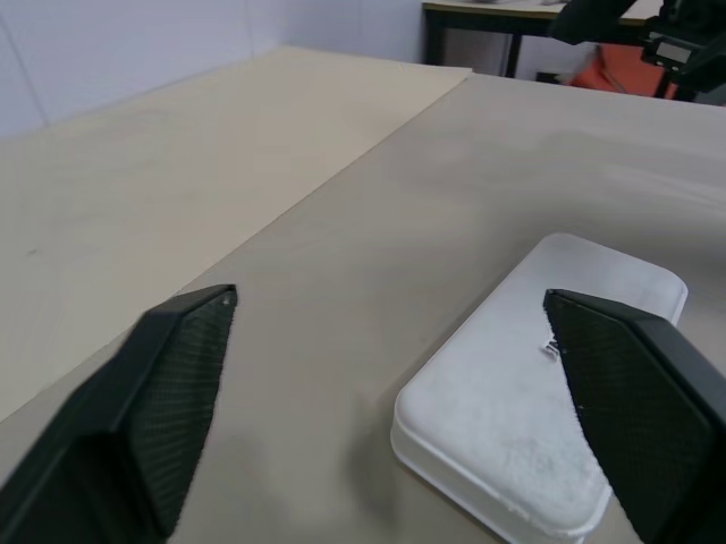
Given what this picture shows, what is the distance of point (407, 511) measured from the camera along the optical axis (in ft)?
0.611

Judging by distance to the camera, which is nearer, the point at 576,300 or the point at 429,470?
the point at 576,300

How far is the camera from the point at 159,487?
0.065 metres

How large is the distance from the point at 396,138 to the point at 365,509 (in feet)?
1.352

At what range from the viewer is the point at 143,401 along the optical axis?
0.060 m

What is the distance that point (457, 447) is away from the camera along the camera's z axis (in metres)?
0.175

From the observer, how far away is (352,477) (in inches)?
7.79

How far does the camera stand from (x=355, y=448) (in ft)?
0.683

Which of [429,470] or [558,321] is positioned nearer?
[558,321]

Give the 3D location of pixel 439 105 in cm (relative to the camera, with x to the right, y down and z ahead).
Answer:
(10.3, -23.1, 59.9)

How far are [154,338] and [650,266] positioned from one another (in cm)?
29.0

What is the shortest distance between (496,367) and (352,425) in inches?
2.92

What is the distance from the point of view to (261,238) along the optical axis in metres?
0.359

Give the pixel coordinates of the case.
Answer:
(543, 408)

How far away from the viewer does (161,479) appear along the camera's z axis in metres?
0.065

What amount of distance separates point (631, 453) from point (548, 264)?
219 mm

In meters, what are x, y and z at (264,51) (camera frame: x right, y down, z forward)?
(-0.193, -0.444, 0.868)

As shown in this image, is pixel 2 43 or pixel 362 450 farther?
pixel 2 43
